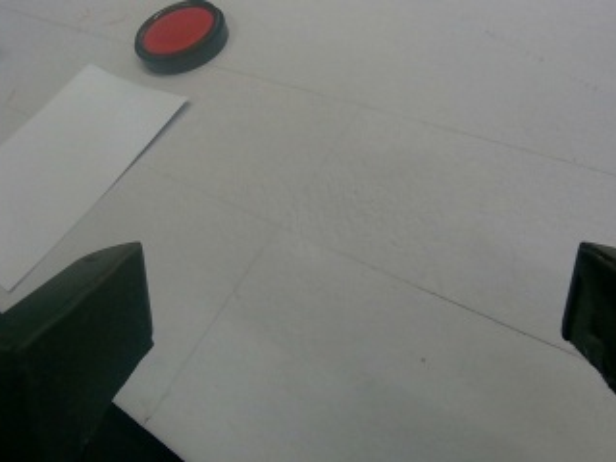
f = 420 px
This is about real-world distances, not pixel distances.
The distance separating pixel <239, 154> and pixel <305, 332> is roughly 115 millimeters.
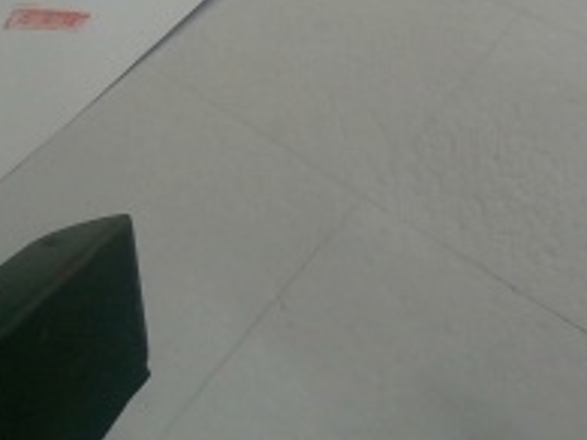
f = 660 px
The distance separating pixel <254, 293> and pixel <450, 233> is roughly 60 millimeters.
